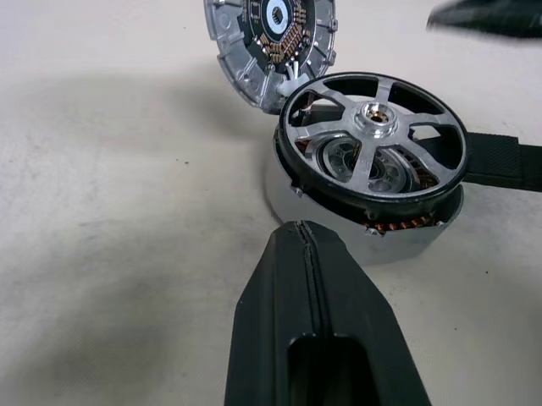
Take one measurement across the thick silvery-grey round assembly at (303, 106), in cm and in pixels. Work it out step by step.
Physical span ≈ 12.9 cm
Opposite edges: (207, 17), (440, 233)
Span in the image = √((440 - 207)² + (233 - 17)²) = 318 px
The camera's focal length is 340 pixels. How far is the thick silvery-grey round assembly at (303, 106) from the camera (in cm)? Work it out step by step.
Distance = focal length × physical span / span in the image = 340 × 12.9 / 318 = 13.8 cm
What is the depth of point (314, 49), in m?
0.18
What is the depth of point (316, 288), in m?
0.07
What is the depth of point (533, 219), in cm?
20.0
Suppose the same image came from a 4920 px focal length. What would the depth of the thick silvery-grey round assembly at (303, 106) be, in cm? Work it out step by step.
Distance = focal length × physical span / span in the image = 4920 × 12.9 / 318 = 199.6 cm
